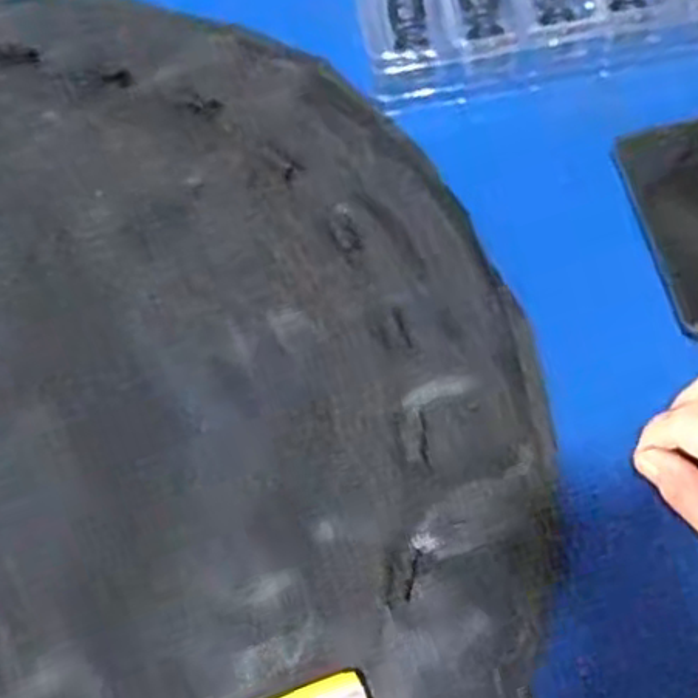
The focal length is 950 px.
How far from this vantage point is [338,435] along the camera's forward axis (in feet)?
1.808

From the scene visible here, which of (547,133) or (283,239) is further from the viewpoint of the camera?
(547,133)

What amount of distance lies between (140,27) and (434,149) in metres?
0.254

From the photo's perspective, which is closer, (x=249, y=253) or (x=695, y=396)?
(x=695, y=396)

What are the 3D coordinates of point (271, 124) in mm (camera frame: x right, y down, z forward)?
(-52, -155, 706)

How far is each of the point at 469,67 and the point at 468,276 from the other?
0.184m

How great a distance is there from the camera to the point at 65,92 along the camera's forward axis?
76.2 centimetres

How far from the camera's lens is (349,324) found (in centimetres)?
59.6

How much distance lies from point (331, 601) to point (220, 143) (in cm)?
34.6

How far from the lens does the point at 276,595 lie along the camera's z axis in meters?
0.517

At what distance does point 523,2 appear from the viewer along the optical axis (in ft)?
2.367

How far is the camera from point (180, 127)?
0.715 metres

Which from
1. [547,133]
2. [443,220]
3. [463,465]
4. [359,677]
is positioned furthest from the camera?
[547,133]

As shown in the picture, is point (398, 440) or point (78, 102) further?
point (78, 102)

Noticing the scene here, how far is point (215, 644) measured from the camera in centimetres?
50.9

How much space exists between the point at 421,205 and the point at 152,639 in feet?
1.061

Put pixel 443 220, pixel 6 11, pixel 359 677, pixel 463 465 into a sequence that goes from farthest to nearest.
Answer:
pixel 6 11
pixel 443 220
pixel 463 465
pixel 359 677

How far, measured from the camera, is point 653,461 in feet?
1.610

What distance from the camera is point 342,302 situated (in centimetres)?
60.7

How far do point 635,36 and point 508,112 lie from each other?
0.105 meters

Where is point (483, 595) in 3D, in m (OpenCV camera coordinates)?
(0.073, 0.135, 0.505)

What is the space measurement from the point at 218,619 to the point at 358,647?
0.268 feet

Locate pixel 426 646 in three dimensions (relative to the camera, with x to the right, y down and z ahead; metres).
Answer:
(0.040, 0.156, 0.484)
